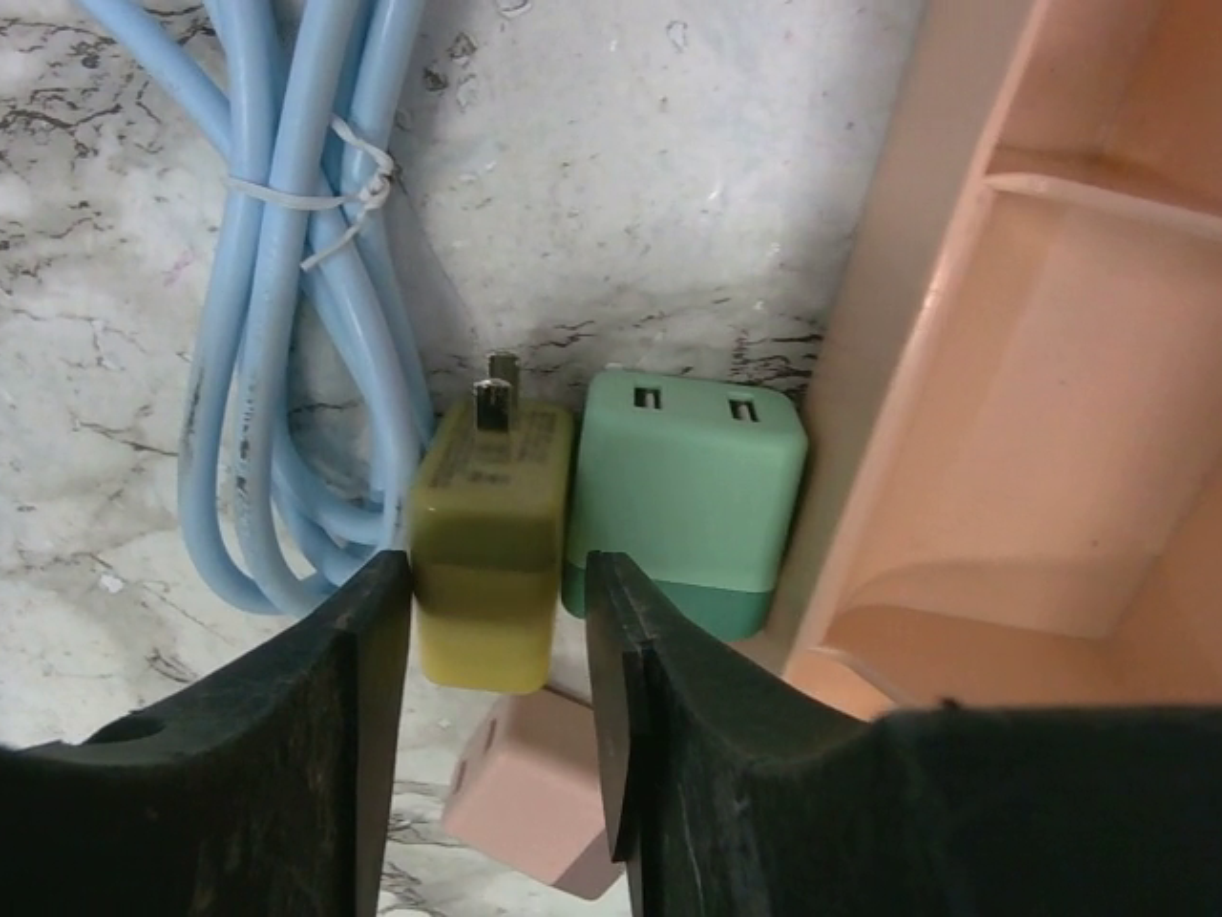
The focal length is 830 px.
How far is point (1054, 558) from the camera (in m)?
0.148
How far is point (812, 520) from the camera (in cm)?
14.7
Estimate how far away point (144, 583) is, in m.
0.210
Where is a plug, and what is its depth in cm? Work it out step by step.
Pixel: (495, 469)
Edges: (472, 688), (500, 355)
Apparent size = sqrt((500 - 472)**2 + (688 - 355)**2) = 334 px
Physical size ~ 6.3 cm
Depth = focal length * physical size / apparent size = 830 * 6.3 / 334 = 15.7 cm
